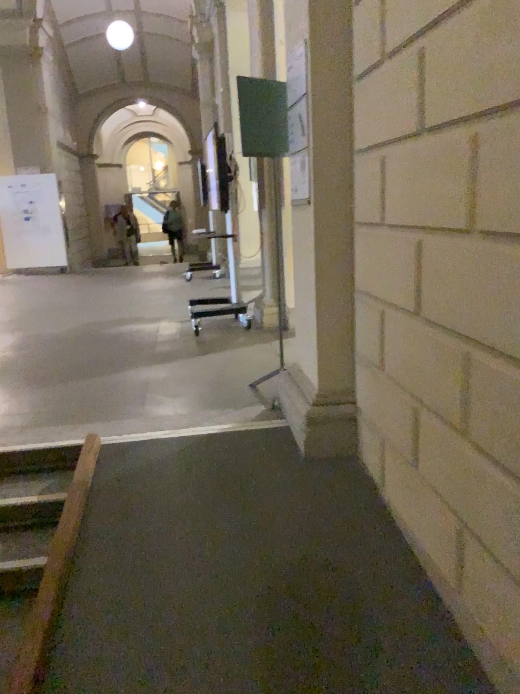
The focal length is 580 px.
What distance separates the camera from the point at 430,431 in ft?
6.06

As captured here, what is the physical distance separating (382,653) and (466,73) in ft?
5.23

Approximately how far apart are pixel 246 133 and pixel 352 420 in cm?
172

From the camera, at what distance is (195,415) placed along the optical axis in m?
3.34

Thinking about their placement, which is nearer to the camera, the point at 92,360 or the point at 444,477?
the point at 444,477

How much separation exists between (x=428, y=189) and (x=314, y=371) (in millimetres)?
1220

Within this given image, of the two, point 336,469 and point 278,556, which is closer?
point 278,556

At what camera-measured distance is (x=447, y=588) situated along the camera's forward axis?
183 centimetres

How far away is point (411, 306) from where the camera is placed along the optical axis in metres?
1.92

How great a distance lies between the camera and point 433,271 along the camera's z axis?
1.73 meters

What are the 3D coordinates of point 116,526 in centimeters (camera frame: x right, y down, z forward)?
(-56, 74, 230)

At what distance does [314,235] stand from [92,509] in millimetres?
1507

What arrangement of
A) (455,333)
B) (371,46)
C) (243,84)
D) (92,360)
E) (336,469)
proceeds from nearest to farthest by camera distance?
1. (455,333)
2. (371,46)
3. (336,469)
4. (243,84)
5. (92,360)

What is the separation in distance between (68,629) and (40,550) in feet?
2.57

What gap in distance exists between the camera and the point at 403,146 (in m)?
1.86

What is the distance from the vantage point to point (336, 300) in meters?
2.61

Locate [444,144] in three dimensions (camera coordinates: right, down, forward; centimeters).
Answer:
(51, -53, 158)

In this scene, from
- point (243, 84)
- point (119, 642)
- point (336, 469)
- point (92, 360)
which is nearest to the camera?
point (119, 642)

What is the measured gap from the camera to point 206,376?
4.03 meters

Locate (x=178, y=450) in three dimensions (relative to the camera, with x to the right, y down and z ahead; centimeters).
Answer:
(-40, 55, 291)

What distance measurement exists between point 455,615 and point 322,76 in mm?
2088

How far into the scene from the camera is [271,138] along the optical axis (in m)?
3.33

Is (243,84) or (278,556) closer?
(278,556)
